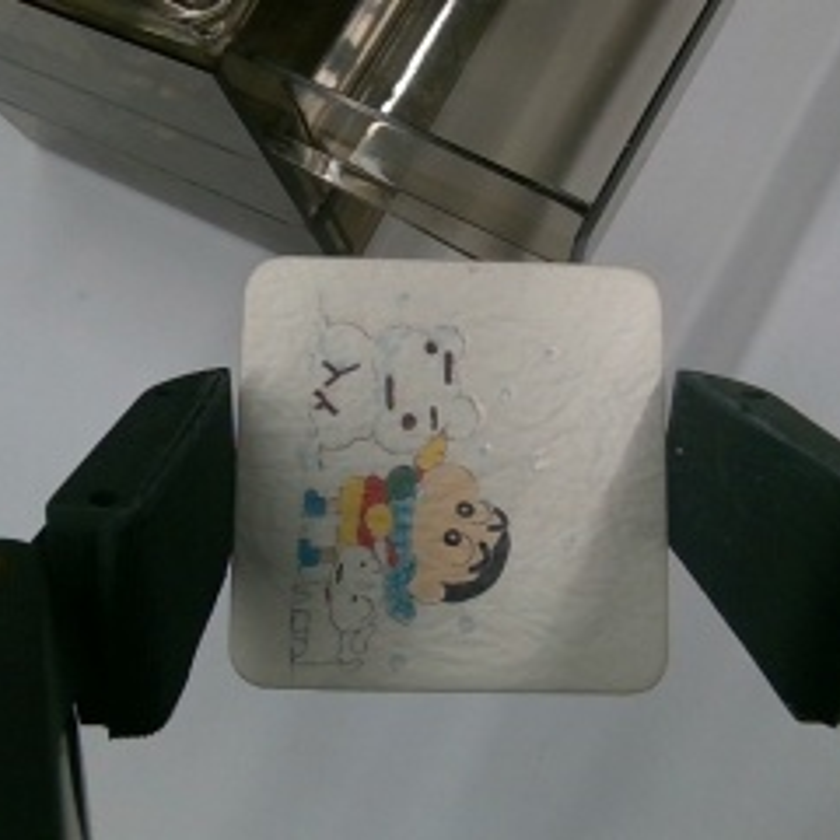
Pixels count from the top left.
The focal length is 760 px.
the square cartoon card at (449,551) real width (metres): 0.06
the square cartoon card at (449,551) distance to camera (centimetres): 10
